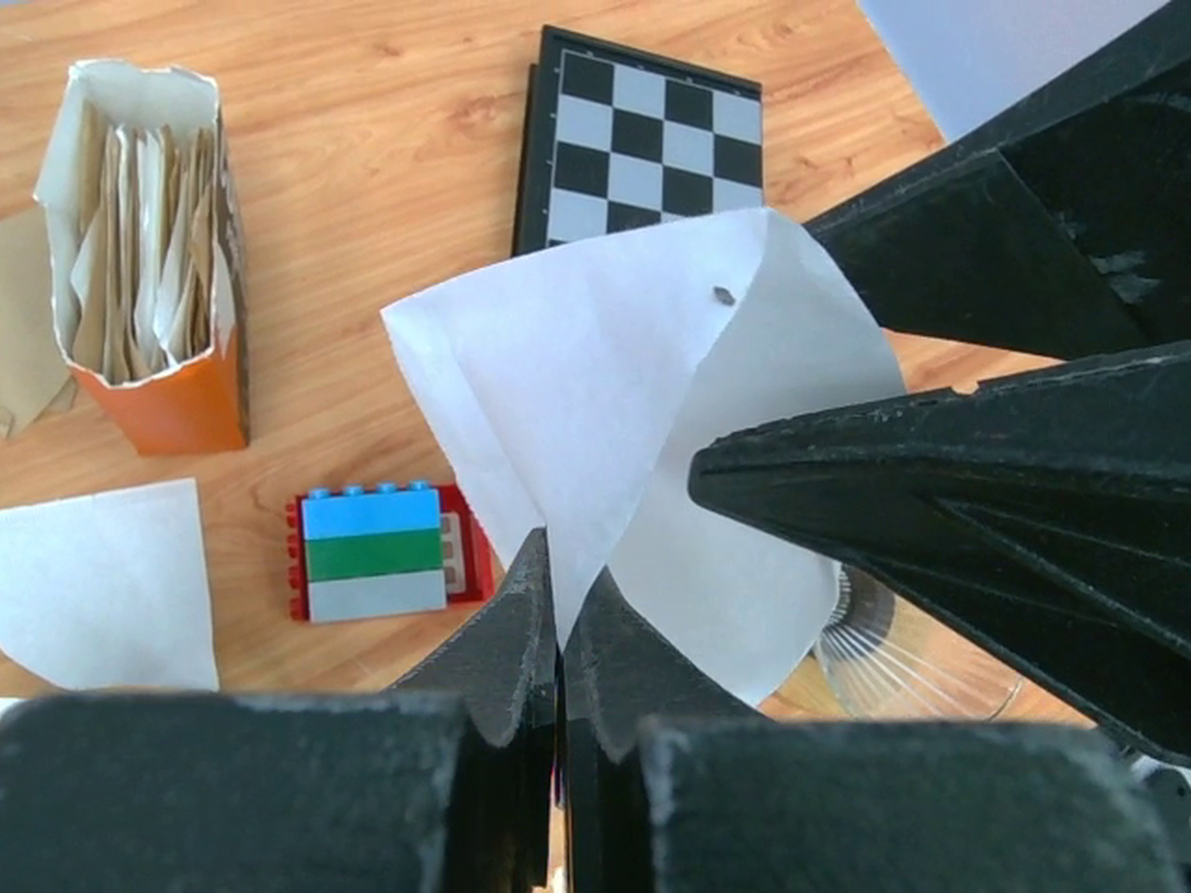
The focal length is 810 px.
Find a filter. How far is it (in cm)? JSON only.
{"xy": [602, 391], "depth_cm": 12.0}
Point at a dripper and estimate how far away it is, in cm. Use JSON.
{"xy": [901, 653], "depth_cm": 33.4}
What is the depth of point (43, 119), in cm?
45.5
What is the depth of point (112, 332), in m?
0.318
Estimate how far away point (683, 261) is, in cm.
11.5
